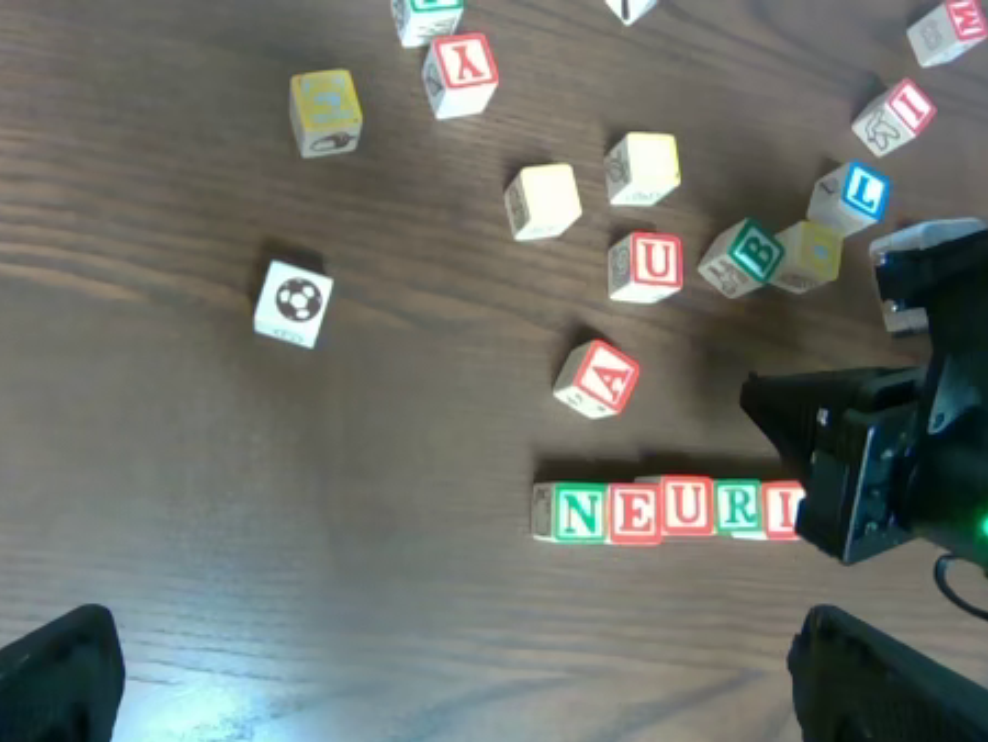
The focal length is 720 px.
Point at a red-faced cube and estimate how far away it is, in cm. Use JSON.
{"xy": [648, 253], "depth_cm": 39.0}
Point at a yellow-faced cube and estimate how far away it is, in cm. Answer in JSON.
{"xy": [326, 110], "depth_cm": 35.6}
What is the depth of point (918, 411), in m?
0.271
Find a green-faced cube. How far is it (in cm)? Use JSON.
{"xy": [569, 503], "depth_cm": 35.8}
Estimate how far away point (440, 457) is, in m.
0.376
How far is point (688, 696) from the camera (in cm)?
39.0
